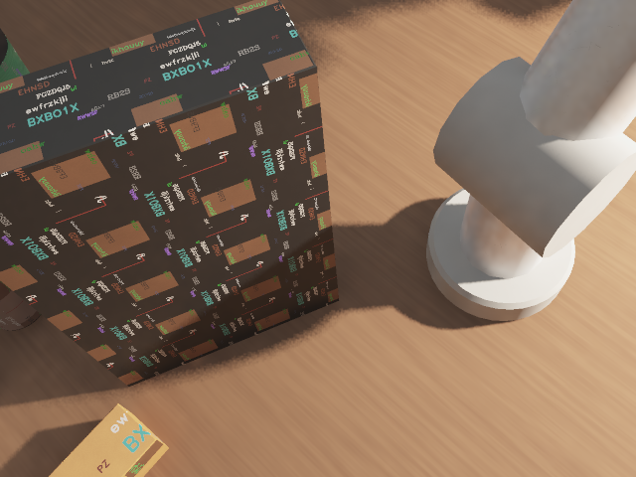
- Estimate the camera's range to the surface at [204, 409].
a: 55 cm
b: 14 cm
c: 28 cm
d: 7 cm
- a
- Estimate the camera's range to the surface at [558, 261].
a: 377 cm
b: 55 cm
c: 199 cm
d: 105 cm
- b
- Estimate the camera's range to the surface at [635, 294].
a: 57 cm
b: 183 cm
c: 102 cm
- a
